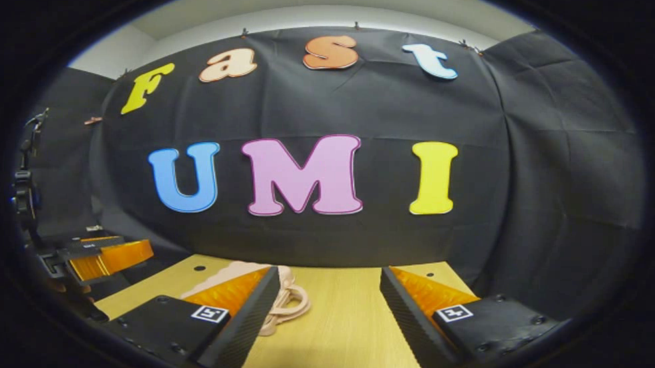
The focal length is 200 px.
Estimate how far from the lens the spot at pixel (400, 126) is. In millimeters, please. Answer: approx. 564 mm
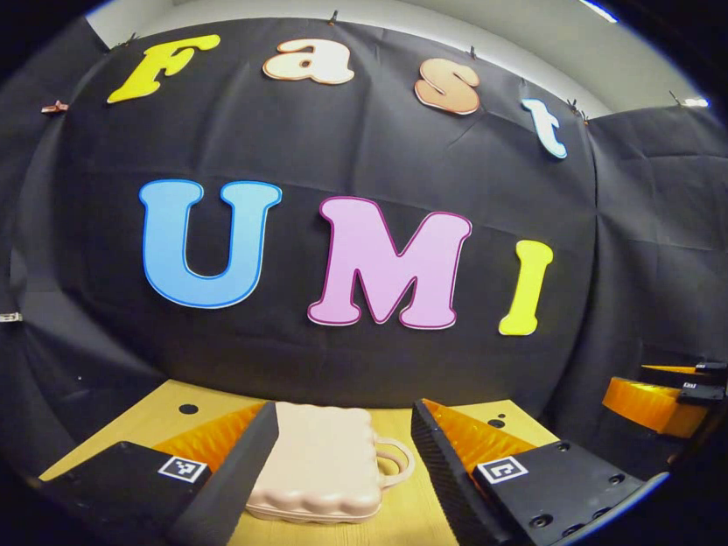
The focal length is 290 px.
Estimate how far from the lens the spot at pixel (409, 347) is. In millimeters, please. Answer: approx. 680 mm
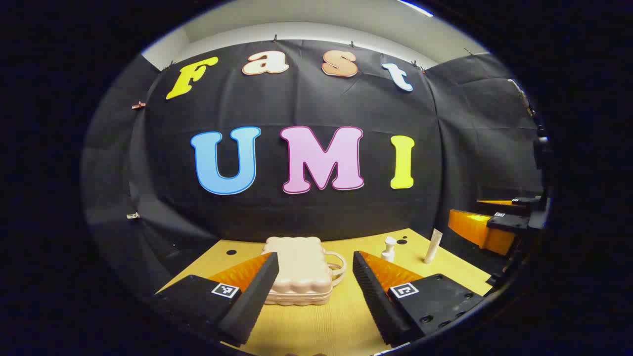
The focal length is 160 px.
Estimate how far from the lens the spot at pixel (381, 277) is. In millimeters, please. Answer: approx. 87 mm
